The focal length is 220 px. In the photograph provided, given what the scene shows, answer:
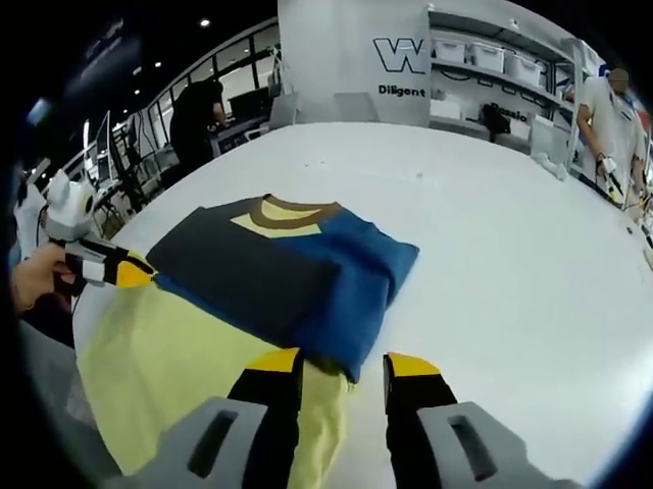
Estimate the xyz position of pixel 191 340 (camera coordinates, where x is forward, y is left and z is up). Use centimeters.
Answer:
(14.9, 13.1, -7.7)

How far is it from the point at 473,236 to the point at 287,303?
0.221 m

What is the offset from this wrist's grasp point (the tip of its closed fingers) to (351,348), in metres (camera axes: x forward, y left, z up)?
(0.008, 0.002, -0.008)

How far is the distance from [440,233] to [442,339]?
133 mm

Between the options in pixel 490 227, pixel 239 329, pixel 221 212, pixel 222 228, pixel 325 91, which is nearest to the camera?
pixel 239 329

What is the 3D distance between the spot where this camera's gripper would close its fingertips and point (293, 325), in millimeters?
55

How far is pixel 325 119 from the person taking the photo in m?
2.161

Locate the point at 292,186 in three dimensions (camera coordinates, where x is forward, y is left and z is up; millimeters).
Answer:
(352, 79, 118)

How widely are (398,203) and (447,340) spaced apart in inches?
7.88

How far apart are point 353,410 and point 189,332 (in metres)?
0.156

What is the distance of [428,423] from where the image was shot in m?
0.047

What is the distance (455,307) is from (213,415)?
181mm

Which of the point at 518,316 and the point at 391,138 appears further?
the point at 391,138

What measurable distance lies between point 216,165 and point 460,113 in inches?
74.39

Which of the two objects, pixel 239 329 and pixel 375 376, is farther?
pixel 239 329

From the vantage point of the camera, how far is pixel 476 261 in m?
0.194

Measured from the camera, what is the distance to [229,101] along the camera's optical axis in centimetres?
274.3

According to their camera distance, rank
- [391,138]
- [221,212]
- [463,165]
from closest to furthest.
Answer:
1. [221,212]
2. [463,165]
3. [391,138]

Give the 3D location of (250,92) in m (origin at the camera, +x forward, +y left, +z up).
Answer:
(2.408, 1.356, 2.531)

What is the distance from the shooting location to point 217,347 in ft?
0.476

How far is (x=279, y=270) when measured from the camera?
0.203 metres

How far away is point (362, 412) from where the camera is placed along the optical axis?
11.0 cm

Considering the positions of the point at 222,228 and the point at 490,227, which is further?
the point at 222,228

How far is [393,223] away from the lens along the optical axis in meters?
0.251

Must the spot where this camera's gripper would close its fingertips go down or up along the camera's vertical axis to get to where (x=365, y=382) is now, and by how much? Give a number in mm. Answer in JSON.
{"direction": "down", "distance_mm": 30}

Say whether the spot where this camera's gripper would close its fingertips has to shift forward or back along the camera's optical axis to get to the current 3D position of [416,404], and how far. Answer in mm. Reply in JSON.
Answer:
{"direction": "back", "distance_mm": 68}

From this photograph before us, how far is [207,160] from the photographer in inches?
59.50
